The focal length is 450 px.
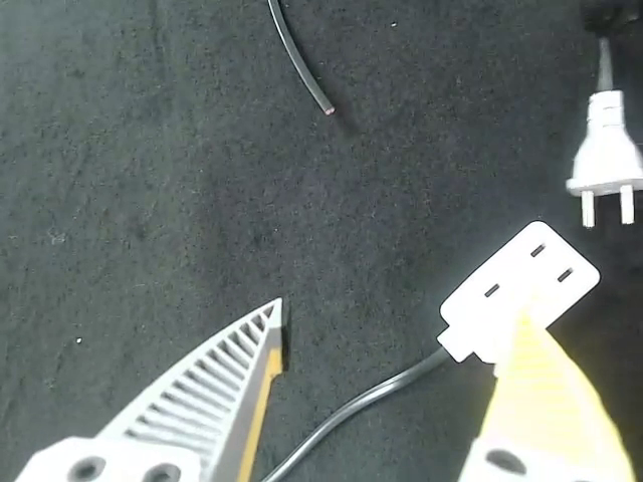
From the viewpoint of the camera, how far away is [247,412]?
93 millimetres

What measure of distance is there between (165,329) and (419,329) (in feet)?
0.370

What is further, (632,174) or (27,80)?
(27,80)

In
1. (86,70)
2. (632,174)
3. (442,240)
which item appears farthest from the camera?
(86,70)

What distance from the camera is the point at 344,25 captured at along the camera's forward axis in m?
0.211

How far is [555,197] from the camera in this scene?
175 mm

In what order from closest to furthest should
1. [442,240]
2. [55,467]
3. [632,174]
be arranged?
1. [55,467]
2. [632,174]
3. [442,240]

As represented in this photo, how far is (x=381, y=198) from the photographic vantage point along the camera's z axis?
0.628 feet

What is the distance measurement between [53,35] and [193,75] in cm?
9.9

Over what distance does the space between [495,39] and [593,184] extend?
7.7 cm

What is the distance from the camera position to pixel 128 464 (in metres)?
0.072

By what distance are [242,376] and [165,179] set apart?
0.148 m

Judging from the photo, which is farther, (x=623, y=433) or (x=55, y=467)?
(x=623, y=433)

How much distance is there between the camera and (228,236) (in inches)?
8.11

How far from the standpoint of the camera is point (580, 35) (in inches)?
7.24

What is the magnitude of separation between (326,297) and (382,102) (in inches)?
3.48

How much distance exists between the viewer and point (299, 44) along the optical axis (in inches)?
8.46

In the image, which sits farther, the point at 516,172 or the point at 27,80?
the point at 27,80

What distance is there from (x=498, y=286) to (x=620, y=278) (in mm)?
47

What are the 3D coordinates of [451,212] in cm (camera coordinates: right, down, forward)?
(5.3, -1.2, 18.3)

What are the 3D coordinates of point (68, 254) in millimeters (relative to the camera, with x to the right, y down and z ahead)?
(-125, 7, 227)

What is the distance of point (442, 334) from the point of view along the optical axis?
6.52 inches

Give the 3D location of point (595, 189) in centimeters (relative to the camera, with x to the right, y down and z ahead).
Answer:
(9.6, -1.8, 15.9)
